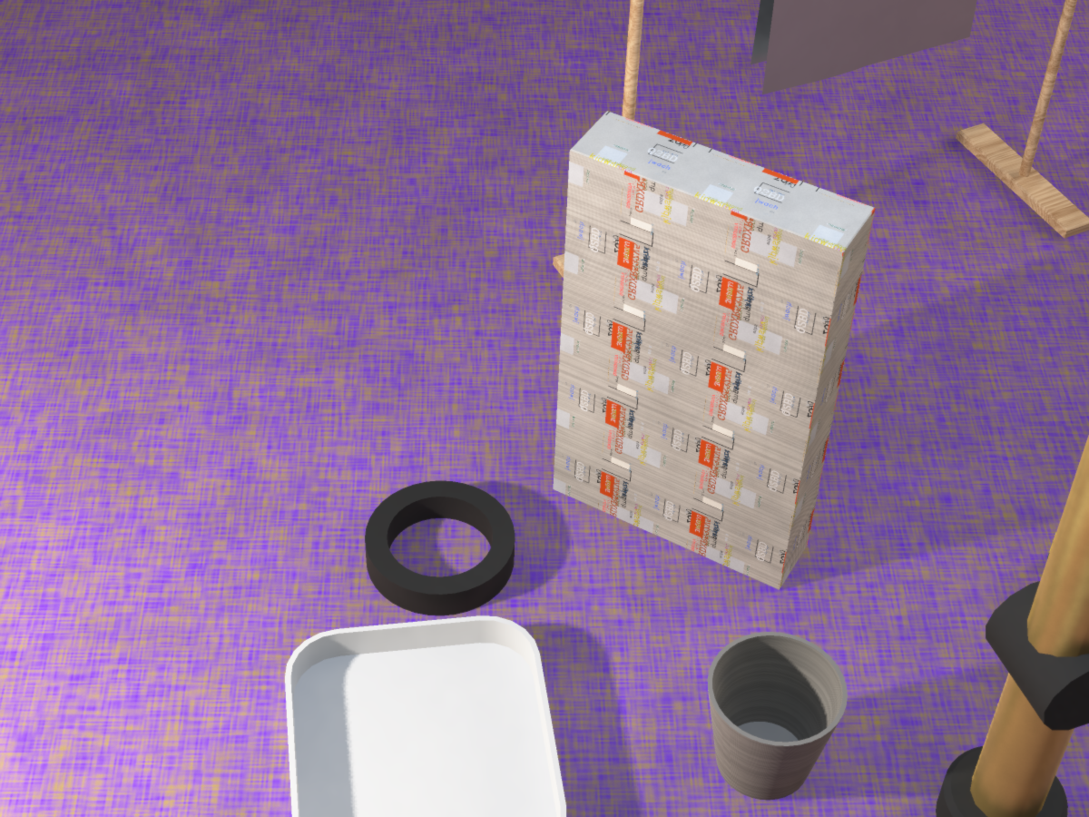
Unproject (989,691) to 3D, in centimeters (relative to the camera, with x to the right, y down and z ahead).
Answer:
(30.7, 19.5, 125.9)

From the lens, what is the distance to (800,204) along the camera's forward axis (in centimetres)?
112.0

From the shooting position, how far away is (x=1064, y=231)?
63.01 inches

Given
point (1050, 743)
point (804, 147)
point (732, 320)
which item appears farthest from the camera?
point (804, 147)

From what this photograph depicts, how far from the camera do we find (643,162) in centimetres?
114.5

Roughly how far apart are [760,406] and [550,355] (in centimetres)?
31.0

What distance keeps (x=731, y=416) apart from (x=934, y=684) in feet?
0.776

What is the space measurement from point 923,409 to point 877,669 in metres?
0.265

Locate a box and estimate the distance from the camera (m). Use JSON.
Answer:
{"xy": [701, 342], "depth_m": 1.200}

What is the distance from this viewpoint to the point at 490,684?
1247 millimetres

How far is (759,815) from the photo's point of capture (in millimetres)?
1184

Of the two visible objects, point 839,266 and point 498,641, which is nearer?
point 839,266

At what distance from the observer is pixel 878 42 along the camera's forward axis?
1.431 metres

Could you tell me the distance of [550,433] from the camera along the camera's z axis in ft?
4.661

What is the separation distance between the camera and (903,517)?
1.370 metres

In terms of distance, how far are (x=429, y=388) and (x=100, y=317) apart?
0.283m

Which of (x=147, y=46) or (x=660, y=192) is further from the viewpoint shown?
(x=147, y=46)

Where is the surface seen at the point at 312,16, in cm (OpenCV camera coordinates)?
(-23.0, -38.9, 181.7)
